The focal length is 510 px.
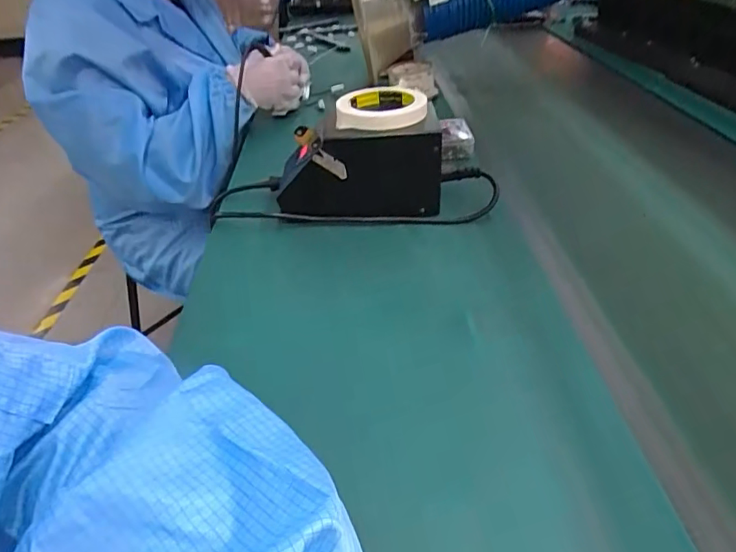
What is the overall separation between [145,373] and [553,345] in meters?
0.319

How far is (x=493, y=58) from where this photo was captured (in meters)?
0.988

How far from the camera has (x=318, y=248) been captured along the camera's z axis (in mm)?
628

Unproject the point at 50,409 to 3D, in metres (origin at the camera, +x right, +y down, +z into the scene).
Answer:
(-0.175, 0.074, 0.283)

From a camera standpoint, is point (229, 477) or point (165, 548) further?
point (229, 477)

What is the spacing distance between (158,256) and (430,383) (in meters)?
0.589

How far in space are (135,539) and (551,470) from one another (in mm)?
303

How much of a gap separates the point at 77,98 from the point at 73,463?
2.114 ft

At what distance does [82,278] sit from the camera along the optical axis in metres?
2.062

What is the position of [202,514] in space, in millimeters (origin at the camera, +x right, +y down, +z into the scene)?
(-80, 115, 247)

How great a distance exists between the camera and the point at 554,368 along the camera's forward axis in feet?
1.394

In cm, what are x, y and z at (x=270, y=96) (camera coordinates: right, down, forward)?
(-16.3, -30.0, 85.7)

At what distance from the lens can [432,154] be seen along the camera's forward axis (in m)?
0.540

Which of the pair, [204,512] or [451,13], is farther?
[451,13]

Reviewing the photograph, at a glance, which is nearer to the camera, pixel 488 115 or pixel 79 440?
pixel 79 440

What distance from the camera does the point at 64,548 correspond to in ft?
0.754

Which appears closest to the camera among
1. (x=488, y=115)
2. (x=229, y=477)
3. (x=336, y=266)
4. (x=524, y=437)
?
(x=229, y=477)

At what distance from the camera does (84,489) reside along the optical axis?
9.33 inches

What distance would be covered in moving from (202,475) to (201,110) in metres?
0.706

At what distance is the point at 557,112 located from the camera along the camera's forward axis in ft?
3.014

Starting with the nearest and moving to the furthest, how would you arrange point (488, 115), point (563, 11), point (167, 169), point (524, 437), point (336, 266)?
point (524, 437)
point (336, 266)
point (167, 169)
point (488, 115)
point (563, 11)

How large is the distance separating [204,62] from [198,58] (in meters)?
0.014

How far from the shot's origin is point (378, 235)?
1.982 ft
